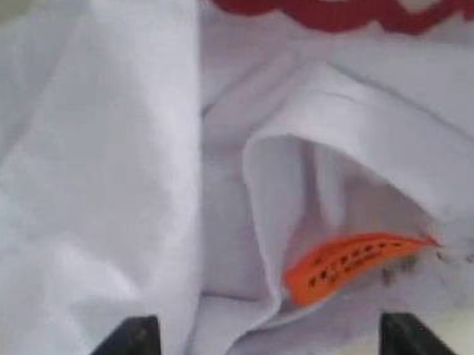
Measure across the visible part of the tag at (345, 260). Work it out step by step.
Physical size: about 4.6 cm
Opposite edges: (287, 288), (401, 235)
Apparent size = sqrt((401 - 287)^2 + (288 - 235)^2) = 126 px
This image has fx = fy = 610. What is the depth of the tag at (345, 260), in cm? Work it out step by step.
Depth = focal length * physical size / apparent size = 610 * 4.6 / 126 = 22.3 cm
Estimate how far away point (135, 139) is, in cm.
16.5
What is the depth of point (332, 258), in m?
0.223
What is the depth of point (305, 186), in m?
0.233
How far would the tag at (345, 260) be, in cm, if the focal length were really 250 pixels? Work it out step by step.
Depth = focal length * physical size / apparent size = 250 * 4.6 / 126 = 9.1 cm
